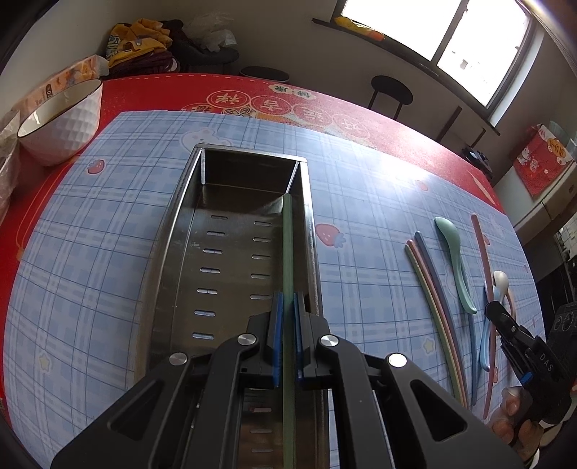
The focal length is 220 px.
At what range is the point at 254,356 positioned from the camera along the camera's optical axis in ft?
0.240

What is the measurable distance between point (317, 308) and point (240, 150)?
135 millimetres

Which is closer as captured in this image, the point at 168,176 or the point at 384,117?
the point at 168,176

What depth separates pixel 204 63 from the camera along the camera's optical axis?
23.76 inches

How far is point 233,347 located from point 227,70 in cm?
120.9

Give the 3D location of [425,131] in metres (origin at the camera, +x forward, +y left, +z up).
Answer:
(1.116, -0.903, 0.707)

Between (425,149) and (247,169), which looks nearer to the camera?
(247,169)

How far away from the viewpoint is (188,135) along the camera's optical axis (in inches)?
9.00

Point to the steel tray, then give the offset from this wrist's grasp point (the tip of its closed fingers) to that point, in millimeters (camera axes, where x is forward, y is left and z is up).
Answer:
(169, 231), offset (-11, 70, 40)

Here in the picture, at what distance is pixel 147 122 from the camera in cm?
23.0

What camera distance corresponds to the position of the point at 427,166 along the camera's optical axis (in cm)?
35.4

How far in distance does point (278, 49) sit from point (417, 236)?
1.082 m

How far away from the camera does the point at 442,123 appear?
3.416 ft

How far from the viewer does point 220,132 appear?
0.243 meters

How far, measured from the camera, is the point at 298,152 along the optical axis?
25.6cm

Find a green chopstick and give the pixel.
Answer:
(287, 249)

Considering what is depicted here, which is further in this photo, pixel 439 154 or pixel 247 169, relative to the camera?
pixel 439 154

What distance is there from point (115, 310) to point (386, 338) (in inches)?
8.15

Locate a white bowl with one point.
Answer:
(61, 123)

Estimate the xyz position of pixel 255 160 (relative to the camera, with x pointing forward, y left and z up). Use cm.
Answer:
(17.7, 2.6, 6.7)
